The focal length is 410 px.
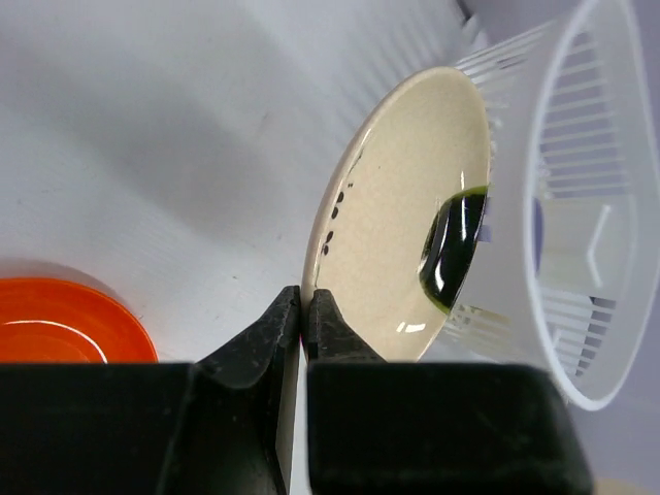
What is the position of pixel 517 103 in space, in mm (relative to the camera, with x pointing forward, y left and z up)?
(299, -145, 110)

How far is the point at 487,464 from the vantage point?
3.0 centimetres

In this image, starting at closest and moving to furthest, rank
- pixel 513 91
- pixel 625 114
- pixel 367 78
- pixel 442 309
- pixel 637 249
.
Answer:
pixel 442 309, pixel 513 91, pixel 367 78, pixel 625 114, pixel 637 249

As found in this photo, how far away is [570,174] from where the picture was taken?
1.808 feet

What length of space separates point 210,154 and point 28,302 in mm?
149

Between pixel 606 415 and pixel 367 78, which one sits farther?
pixel 606 415

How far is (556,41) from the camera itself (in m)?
0.302

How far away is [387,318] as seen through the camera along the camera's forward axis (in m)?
0.211

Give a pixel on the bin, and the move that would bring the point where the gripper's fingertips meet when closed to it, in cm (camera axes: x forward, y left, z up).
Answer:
(578, 206), offset (42.2, -37.0, 8.0)

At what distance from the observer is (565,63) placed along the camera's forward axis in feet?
1.457

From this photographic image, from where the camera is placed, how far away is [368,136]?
0.150 metres

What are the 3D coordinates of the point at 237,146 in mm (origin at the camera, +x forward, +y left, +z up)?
(311, 65, 80)

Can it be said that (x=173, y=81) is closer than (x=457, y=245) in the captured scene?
No

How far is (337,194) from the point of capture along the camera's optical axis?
13.8cm

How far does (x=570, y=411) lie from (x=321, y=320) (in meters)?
0.970

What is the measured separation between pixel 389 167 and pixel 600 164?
0.481m

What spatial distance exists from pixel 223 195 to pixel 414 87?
0.612 feet

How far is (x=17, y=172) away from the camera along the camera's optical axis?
226 mm

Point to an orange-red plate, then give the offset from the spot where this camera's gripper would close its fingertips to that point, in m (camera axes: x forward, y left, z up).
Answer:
[62,320], offset (0.091, 0.151, -0.024)
